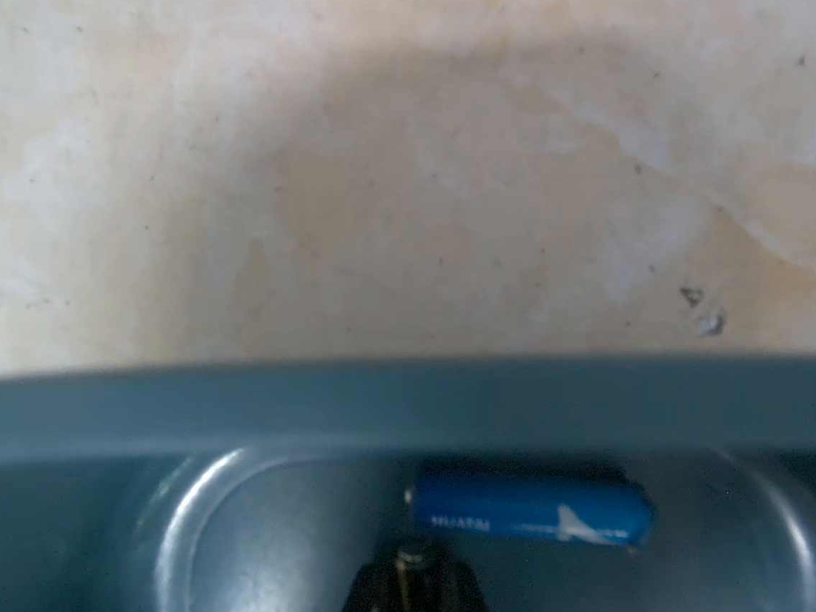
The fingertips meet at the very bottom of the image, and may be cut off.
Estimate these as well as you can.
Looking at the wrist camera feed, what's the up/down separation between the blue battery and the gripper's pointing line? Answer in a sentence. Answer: In the wrist camera image, the vertical offset of the blue battery from the gripper's pointing line is 2.3 cm up.
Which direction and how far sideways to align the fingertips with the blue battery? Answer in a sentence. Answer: With respect to the gripper tips, the lateral displacement of the blue battery is 1.9 cm right.
